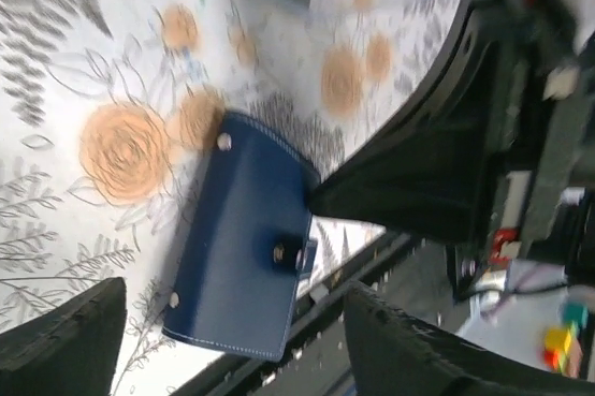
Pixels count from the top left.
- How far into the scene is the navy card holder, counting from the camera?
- The navy card holder sits about 22 cm away.
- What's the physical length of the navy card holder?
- I'd put the navy card holder at 10 cm.
